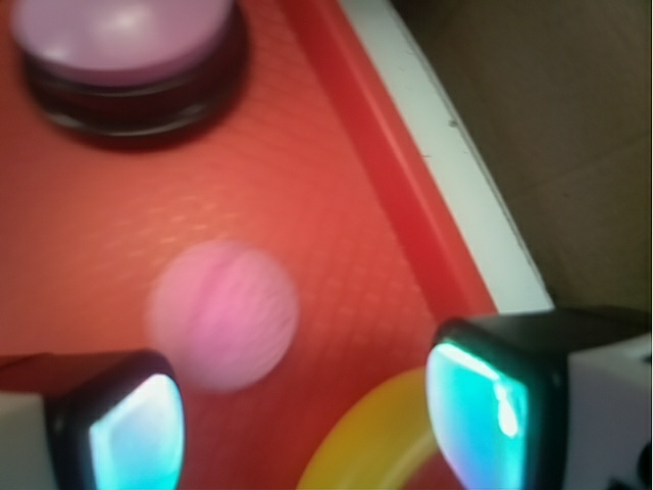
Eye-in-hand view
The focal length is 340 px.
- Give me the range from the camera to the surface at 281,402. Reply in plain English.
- Roughly 0.117m.
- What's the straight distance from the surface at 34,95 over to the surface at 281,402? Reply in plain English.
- Estimated: 0.145m.
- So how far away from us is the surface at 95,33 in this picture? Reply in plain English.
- Estimated at 0.094m.
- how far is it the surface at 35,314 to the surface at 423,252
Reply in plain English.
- Close to 0.139m.
